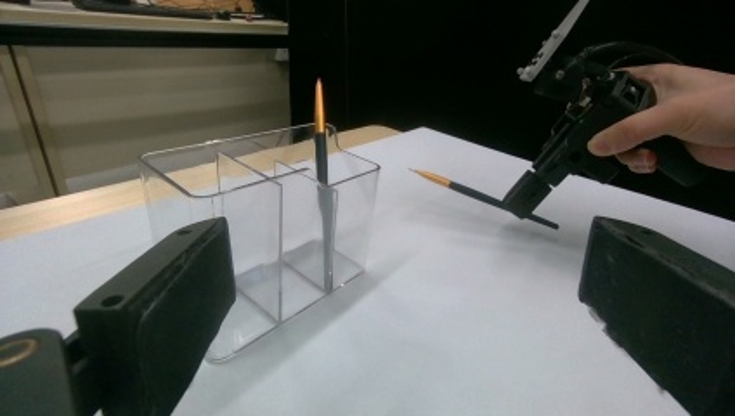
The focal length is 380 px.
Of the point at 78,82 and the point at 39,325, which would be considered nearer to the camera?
the point at 39,325

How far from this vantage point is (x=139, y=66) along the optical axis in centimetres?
131.7

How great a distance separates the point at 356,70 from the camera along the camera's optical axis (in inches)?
60.96

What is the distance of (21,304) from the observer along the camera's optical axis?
0.726 feet

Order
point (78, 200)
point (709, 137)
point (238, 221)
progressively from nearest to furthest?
point (238, 221) → point (709, 137) → point (78, 200)

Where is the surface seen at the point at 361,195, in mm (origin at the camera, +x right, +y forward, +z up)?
(-4, 241, 8)

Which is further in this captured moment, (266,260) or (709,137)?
(709,137)

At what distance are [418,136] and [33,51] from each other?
120.6 cm

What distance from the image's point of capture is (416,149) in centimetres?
55.3

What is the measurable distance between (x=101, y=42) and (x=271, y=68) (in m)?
0.975

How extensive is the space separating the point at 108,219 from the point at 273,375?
0.696 ft

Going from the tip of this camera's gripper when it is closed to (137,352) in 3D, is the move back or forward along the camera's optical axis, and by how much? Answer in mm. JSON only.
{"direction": "back", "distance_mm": 57}

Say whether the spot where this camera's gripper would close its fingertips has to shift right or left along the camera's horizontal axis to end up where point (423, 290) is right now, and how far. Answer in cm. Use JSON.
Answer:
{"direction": "right", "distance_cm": 3.1}

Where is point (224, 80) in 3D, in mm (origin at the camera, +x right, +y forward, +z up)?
(-611, 1597, 544)

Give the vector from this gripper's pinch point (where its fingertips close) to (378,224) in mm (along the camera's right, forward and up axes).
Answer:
(0, 240, -8)

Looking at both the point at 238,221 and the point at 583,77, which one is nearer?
the point at 238,221

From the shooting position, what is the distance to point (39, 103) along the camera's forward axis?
44.28 inches

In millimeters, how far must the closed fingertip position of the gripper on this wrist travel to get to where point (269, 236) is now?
98

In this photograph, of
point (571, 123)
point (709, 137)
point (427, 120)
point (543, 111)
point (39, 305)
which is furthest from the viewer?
point (427, 120)

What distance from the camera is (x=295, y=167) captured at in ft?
0.888

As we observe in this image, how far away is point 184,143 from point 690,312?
5.666 feet

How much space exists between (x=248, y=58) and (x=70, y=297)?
163.2 centimetres

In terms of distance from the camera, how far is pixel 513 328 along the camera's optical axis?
0.830 feet

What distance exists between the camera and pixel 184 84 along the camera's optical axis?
4.817ft

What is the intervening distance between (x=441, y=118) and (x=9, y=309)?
129.9 centimetres

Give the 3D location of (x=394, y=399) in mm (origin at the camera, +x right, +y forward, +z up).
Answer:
(14, 196, -100)

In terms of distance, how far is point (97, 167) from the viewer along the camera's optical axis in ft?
4.356
